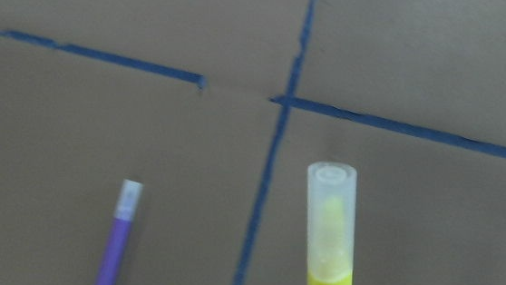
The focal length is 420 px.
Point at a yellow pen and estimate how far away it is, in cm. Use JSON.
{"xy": [331, 180], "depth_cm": 16.1}
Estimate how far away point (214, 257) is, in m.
0.378
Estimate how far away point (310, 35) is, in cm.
41.4
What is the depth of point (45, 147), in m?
0.429
